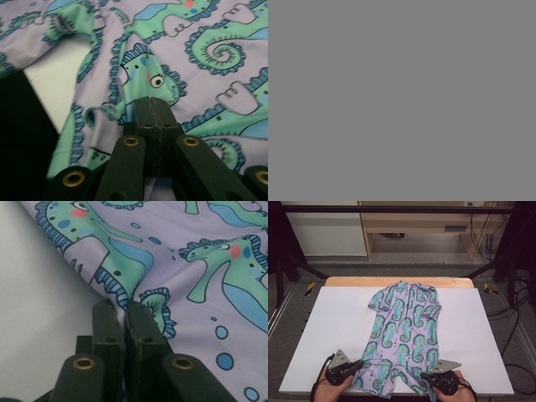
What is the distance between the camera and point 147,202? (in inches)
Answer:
7.5 inches
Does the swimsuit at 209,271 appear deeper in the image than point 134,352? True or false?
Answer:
True
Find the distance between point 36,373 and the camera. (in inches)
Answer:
4.0 inches
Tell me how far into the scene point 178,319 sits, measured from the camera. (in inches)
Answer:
4.4 inches
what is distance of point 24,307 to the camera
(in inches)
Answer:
4.6 inches
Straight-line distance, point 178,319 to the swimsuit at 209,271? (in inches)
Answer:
1.6 inches
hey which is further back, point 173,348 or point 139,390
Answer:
Point 173,348
